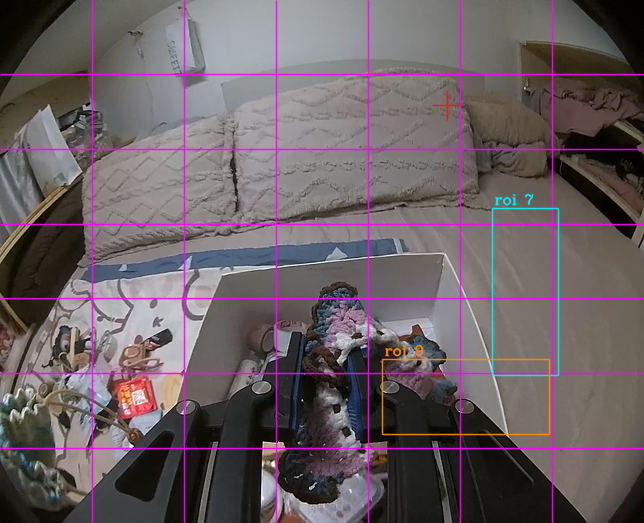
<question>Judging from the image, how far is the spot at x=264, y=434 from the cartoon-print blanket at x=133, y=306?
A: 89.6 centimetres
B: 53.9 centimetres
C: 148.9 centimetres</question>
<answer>B</answer>
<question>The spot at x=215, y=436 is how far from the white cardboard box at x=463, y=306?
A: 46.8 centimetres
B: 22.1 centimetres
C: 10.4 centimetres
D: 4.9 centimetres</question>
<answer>B</answer>
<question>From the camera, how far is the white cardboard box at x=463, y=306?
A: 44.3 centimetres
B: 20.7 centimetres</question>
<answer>B</answer>
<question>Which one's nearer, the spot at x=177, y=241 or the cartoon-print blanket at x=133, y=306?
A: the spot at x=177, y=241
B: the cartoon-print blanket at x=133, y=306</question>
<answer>B</answer>
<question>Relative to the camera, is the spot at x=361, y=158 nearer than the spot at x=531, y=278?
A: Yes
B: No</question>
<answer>B</answer>
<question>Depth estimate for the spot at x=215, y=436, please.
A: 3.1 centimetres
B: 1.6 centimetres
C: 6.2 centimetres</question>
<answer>C</answer>
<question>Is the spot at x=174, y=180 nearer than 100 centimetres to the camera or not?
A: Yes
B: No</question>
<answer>A</answer>
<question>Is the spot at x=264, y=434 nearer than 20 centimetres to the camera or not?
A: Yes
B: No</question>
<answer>A</answer>
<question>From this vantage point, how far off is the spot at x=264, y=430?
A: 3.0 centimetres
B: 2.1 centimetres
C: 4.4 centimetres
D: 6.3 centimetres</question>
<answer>D</answer>
